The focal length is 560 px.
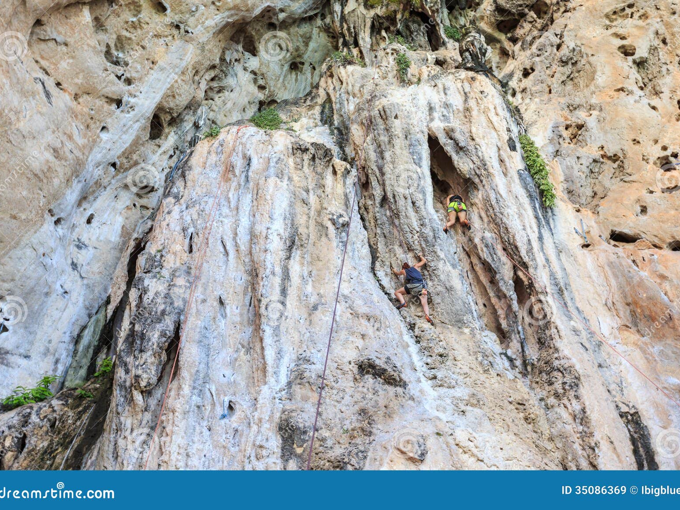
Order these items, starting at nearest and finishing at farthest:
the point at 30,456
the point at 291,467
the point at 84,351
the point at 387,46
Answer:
the point at 291,467
the point at 30,456
the point at 84,351
the point at 387,46

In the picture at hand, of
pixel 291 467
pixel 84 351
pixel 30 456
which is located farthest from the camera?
pixel 84 351

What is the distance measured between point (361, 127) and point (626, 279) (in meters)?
6.39

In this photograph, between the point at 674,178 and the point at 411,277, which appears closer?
the point at 411,277

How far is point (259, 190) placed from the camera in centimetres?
1102

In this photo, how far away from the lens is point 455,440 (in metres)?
7.83

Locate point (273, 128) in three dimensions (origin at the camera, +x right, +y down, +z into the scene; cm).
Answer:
(-167, -318, 1394)

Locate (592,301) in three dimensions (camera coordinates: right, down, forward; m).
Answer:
(4.72, 0.88, 10.40)

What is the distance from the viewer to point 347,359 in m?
8.93

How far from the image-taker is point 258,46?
1651 centimetres

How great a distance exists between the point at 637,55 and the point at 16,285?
597 inches

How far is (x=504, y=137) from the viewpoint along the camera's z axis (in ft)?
39.3

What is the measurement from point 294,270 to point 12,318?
18.0 feet

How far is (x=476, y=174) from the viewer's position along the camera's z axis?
11318 millimetres

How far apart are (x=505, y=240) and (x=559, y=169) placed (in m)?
3.43

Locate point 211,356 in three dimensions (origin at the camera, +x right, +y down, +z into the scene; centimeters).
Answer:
(-208, 165, 905)

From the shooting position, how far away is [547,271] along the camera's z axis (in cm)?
1025

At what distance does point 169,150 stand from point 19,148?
4.14 metres

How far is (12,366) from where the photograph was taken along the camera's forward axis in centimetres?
1035

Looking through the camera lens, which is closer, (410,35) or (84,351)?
(84,351)

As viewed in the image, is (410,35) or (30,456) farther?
(410,35)

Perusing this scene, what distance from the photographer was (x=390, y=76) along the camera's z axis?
1431 centimetres

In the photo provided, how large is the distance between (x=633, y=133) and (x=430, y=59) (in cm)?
533
